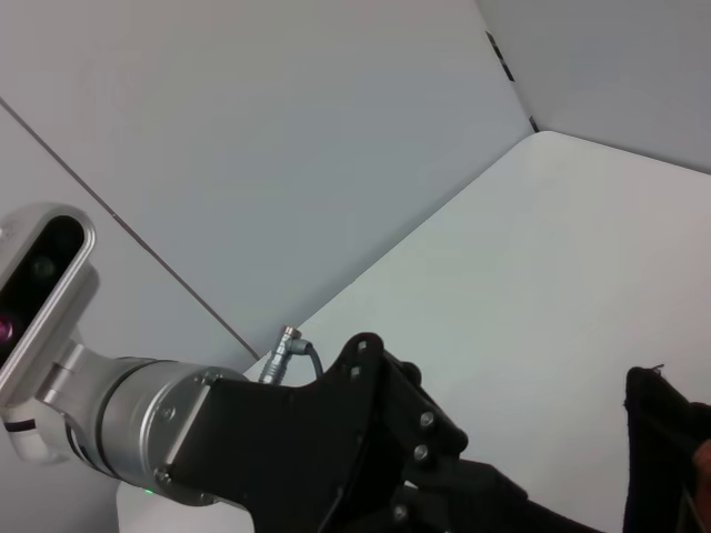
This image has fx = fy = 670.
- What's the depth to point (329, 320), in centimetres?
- 69.7 cm
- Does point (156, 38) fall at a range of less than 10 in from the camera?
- No
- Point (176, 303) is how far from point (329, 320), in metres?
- 0.158 m
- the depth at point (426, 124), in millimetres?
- 726 mm
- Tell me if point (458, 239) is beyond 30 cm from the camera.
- Yes
